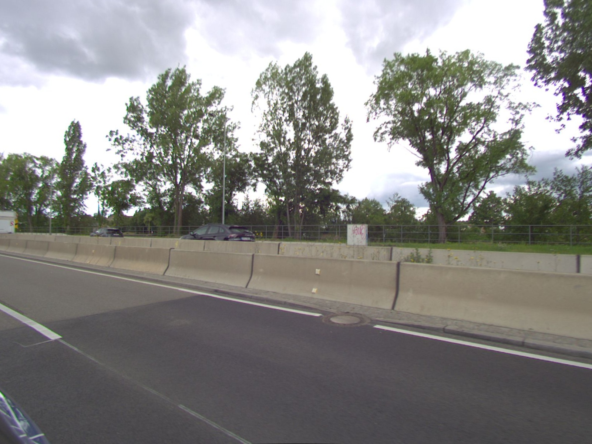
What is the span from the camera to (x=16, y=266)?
12.2 meters

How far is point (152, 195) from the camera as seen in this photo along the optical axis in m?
48.6

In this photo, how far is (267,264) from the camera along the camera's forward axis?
314 inches

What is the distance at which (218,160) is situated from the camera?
51.6 m

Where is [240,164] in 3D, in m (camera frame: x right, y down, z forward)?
(-6.18, -6.21, 41.11)

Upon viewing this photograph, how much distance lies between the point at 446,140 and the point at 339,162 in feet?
38.6

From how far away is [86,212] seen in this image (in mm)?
73003

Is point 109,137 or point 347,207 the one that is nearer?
point 347,207

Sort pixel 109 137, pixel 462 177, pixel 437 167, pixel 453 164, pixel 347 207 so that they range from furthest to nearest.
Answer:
pixel 109 137 → pixel 347 207 → pixel 462 177 → pixel 437 167 → pixel 453 164

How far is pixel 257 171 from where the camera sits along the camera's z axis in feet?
128

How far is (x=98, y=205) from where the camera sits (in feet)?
203

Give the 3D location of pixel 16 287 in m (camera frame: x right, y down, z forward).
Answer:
(-6.06, 1.38, 8.08)

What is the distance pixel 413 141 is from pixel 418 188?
12.0 feet

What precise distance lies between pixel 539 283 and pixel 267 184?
33.3m

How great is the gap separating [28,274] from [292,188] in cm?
2526

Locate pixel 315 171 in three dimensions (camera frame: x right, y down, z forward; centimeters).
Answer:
(186, -461, 3487)

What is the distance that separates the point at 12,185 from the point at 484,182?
83810mm

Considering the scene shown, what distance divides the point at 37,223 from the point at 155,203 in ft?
147

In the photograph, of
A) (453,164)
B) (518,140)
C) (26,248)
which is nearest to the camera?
(26,248)

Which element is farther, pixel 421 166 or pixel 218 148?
pixel 218 148

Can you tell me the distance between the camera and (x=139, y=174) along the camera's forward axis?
47.8m

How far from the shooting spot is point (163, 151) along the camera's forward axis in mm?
42852

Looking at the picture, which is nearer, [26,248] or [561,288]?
[561,288]
